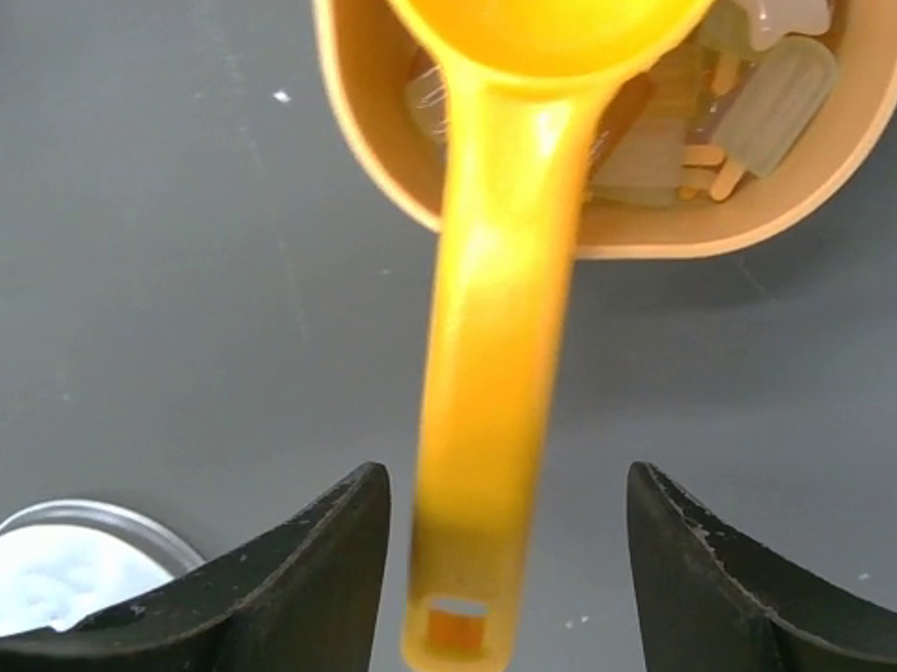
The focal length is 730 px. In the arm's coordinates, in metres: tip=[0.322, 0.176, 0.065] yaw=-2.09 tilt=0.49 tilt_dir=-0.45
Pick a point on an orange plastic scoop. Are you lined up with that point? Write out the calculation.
Orange plastic scoop: pixel (536, 49)
Spot straight below the gripper: (507, 480)
Gap right in the image ≈ 0.005 m
Gap up in the image ≈ 0.080 m
Image right, in the arm's axes = (cos(yaw), sin(yaw)) = (cos(-2.09), sin(-2.09)) = (-0.496, -0.868)
Image up, in the arm's axes = (-sin(yaw), cos(yaw)) = (0.868, -0.496)
Move = gap right · image right + gap up · image up = 0.005 · (-0.496, -0.868) + 0.080 · (0.868, -0.496) = (0.067, -0.044) m
Target = tip + move = (0.322, 0.176) + (0.067, -0.044) = (0.389, 0.132) m
Length of the move = √(0.067² + (-0.044)²) = 0.080 m
Lined up (within 0.02 m)? 0.080 ≥ 0.02, so no
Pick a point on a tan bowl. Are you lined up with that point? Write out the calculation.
Tan bowl: pixel (366, 49)
Spot straight below the gripper: (507, 480)
Gap right in the image ≈ -0.029 m
Gap up in the image ≈ 0.081 m
Image right, in the arm's axes = (cos(yaw), sin(yaw)) = (cos(-2.09), sin(-2.09)) = (-0.496, -0.868)
Image up, in the arm's axes = (-sin(yaw), cos(yaw)) = (0.868, -0.496)
Move = gap right · image right + gap up · image up = -0.029 · (-0.496, -0.868) + 0.081 · (0.868, -0.496) = (0.085, -0.015) m
Target = tip + move = (0.322, 0.176) + (0.085, -0.015) = (0.407, 0.161) m
Length of the move = √(0.085² + (-0.015)²) = 0.086 m
Lined up (within 0.02 m)? 0.086 ≥ 0.02, so no
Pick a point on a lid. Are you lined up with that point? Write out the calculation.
Lid: pixel (64, 560)
Spot straight below the gripper: (507, 480)
Gap right in the image ≈ -0.137 m
Gap up in the image ≈ -0.059 m
Image right, in the arm's axes = (cos(yaw), sin(yaw)) = (cos(-2.09), sin(-2.09)) = (-0.496, -0.868)
Image up, in the arm's axes = (-sin(yaw), cos(yaw)) = (0.868, -0.496)
Move = gap right · image right + gap up · image up = -0.137 · (-0.496, -0.868) + (-0.059) · (0.868, -0.496) = (0.017, 0.148) m
Target = tip + move = (0.322, 0.176) + (0.017, 0.148) = (0.339, 0.324) m
Length of the move = √(0.017² + 0.148²) = 0.149 m
Lined up (within 0.02 m)? 0.149 ≥ 0.02, so no
